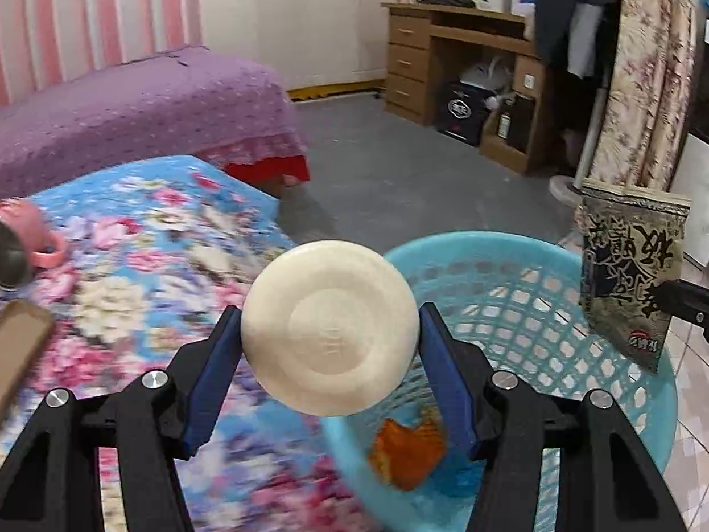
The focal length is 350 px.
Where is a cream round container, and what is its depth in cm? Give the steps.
Location: (328, 301)
Opposite edges: (249, 290), (409, 366)
Size in the image = √((409 − 249)² + (366 − 290)²) = 177 px
True size ≈ 5.6 cm
Depth = focal length × true size ÷ size in the image = 350 × 5.6 ÷ 177 = 11.1 cm
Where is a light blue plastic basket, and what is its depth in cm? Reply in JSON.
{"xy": [488, 243], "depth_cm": 27.0}
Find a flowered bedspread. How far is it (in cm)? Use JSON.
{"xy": [145, 261], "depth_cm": 24.8}
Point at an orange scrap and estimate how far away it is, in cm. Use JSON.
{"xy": [404, 448], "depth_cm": 30.2}
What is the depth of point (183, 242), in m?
0.27
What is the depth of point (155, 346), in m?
0.19
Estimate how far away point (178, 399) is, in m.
0.07
